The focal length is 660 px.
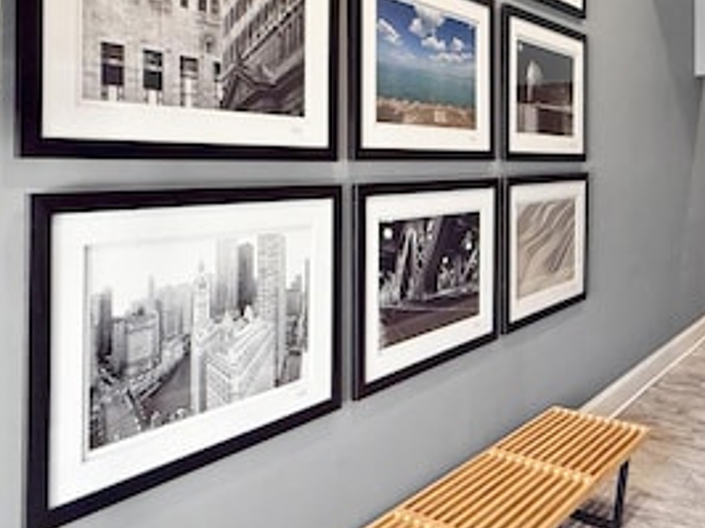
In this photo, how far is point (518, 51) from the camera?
253 centimetres

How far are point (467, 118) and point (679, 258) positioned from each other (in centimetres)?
273

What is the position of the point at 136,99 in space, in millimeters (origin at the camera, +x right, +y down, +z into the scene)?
(-437, -351, 1388)

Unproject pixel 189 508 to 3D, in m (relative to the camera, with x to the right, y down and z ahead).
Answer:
(-0.35, 0.52, 1.63)

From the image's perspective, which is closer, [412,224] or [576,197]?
[412,224]

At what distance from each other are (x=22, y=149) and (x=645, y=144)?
340 cm

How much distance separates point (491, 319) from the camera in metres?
2.53

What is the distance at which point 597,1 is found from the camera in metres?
3.10

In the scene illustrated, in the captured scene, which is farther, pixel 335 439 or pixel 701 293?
pixel 701 293

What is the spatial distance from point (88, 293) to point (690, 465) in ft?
9.03

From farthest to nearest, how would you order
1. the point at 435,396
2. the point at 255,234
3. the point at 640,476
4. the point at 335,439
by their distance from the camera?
the point at 640,476
the point at 435,396
the point at 335,439
the point at 255,234

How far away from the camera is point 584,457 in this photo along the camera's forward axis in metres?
2.40

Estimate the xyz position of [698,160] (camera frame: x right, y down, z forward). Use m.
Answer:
(2.49, -0.75, 4.46)

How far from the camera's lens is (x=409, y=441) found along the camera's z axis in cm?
221

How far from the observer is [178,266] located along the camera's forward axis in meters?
1.52

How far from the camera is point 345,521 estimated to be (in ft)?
6.60

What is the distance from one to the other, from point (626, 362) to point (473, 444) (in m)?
1.65

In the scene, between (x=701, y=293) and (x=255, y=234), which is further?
(x=701, y=293)

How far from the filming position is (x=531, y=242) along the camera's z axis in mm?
2733

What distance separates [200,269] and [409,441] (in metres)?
1.00

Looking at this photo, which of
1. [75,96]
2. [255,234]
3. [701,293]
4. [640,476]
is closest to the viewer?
[75,96]

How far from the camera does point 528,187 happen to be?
8.76ft

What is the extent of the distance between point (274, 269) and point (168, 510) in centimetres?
56
